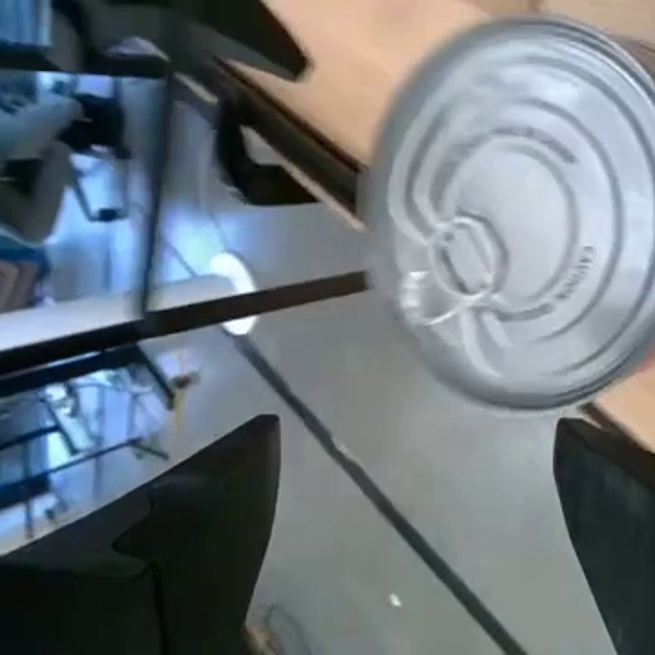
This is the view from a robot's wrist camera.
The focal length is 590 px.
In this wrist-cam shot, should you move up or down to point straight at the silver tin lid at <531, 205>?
up
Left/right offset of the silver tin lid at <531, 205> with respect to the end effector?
right 1.0in
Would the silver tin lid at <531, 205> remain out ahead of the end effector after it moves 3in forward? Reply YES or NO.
NO
